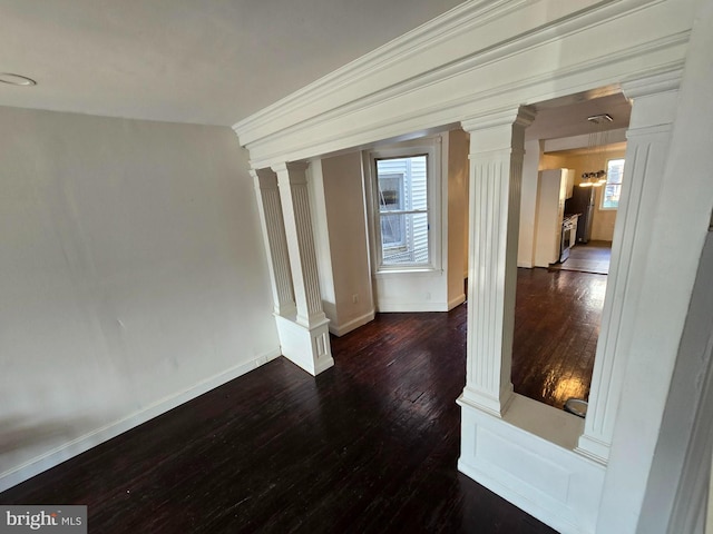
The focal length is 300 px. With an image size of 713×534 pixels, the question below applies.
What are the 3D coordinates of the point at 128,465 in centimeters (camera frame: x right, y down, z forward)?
(-159, 138, 206)

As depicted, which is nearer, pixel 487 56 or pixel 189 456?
pixel 487 56

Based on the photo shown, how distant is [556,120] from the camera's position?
126 inches

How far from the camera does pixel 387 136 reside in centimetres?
161

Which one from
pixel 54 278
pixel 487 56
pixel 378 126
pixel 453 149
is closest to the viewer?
pixel 487 56

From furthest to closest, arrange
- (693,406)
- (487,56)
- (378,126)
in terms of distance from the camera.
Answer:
1. (378,126)
2. (487,56)
3. (693,406)

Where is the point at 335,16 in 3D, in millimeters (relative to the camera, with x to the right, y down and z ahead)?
(-80, -969, 1140)

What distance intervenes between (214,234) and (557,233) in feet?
19.7

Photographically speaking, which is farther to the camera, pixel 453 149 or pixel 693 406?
pixel 453 149

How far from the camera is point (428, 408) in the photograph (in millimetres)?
2330

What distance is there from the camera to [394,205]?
12.7 feet

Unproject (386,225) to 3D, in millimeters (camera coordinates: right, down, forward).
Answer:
(395, -559, 3951)

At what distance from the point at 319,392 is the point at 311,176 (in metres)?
2.20

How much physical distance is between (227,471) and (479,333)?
6.04 ft

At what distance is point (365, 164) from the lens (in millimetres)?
3646

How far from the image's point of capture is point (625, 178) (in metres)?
1.02

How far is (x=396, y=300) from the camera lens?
4.11m

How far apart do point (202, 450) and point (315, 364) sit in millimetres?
1086

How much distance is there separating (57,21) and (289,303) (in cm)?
246

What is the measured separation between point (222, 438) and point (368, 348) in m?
1.59

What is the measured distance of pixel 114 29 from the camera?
43.8 inches

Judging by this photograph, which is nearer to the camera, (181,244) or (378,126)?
(378,126)

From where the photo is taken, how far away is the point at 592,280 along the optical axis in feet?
16.0
